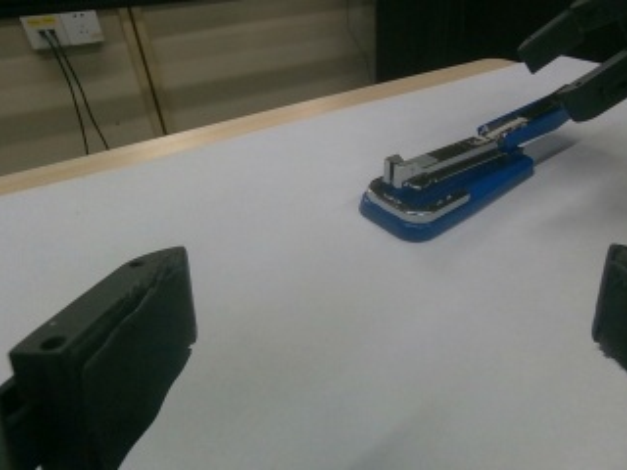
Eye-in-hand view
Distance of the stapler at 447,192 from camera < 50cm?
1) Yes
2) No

1

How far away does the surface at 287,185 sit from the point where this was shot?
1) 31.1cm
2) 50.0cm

1

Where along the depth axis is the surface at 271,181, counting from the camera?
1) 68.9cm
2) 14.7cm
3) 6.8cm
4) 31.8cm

4

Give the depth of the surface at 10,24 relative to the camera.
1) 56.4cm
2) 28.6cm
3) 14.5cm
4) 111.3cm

4

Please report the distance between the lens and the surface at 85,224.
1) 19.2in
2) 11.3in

2

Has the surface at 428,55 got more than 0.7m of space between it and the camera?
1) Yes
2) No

1

